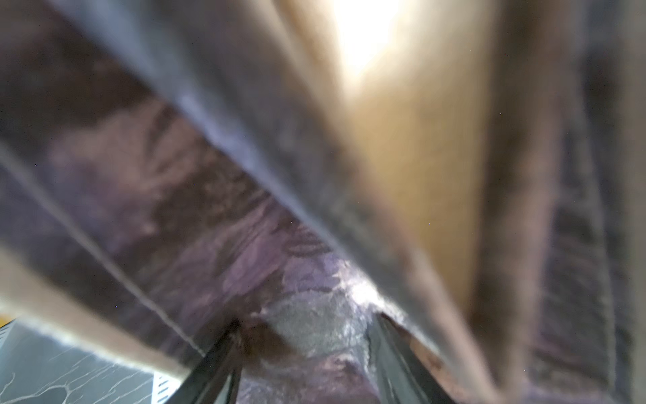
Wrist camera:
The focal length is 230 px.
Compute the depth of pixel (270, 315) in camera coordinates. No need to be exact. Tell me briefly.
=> Close to 96 millimeters.
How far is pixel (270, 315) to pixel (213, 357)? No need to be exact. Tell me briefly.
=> The distance is about 30 millimeters.
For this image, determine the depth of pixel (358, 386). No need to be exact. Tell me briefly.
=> About 100 millimeters.
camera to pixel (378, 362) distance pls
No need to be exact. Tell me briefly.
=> About 90 millimeters from the camera.
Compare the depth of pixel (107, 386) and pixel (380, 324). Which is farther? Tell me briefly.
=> It would be pixel (107, 386).
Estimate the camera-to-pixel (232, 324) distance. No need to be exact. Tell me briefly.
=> Estimated at 86 millimeters.
